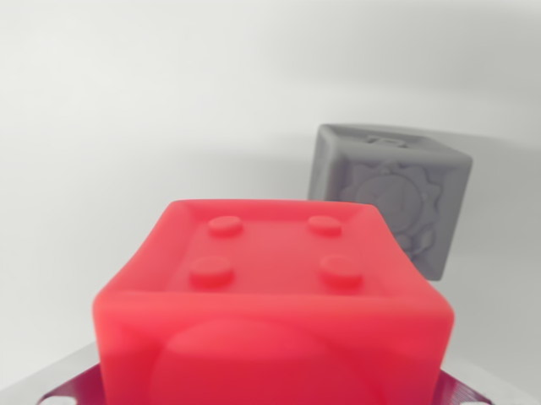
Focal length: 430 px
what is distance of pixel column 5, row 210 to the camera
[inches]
Looks like 8.8 inches.

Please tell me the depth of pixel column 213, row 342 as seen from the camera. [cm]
6.8 centimeters.

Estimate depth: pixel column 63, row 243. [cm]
Pixel column 63, row 243 sits about 22.9 centimeters away.

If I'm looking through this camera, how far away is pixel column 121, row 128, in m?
Roughly 0.212 meters from the viewpoint.

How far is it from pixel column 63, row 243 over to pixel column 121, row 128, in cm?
7.1 centimeters or so.

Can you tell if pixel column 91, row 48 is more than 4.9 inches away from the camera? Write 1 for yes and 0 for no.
1

